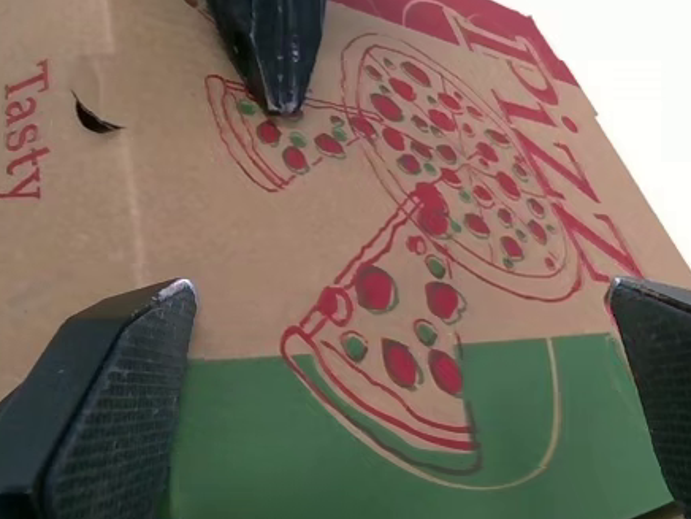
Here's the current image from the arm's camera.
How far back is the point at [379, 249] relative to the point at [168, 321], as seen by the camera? 58mm
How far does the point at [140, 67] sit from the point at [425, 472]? 105mm
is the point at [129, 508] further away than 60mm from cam Yes
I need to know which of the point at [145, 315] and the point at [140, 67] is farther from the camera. The point at [140, 67]
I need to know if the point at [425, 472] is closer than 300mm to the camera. Yes
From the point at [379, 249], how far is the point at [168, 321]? 67mm
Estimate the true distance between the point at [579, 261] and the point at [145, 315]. 154mm
